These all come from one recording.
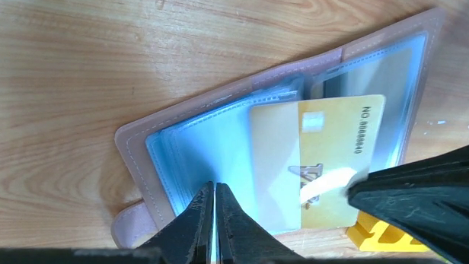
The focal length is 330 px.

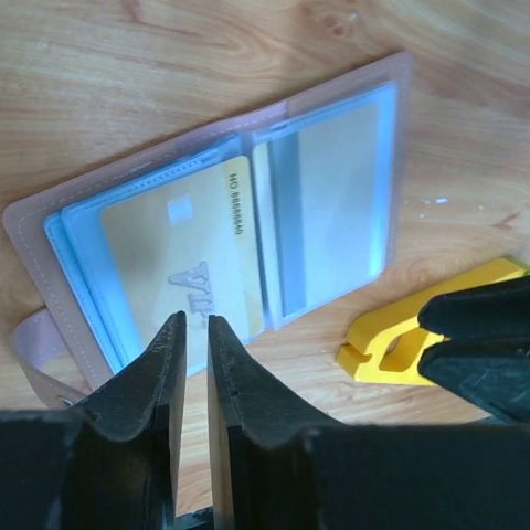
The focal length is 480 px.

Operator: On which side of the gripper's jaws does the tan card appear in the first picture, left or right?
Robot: right
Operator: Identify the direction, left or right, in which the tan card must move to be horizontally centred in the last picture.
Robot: right
